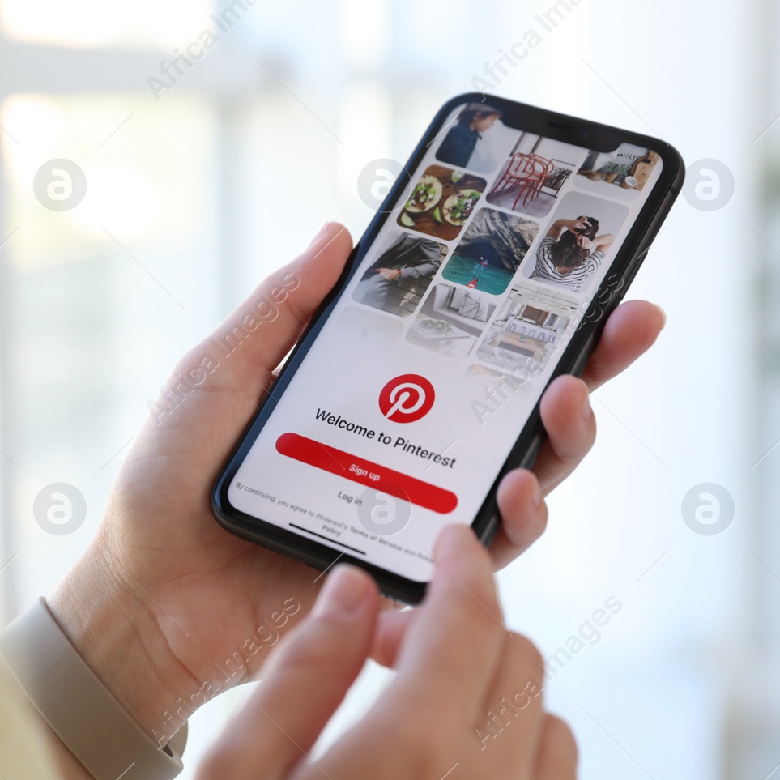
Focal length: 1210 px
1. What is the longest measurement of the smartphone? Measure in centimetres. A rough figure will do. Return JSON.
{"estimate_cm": 15}
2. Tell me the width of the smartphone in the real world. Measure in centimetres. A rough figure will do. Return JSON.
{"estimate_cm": 7}
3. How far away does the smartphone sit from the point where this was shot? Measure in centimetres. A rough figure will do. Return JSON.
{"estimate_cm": 34}
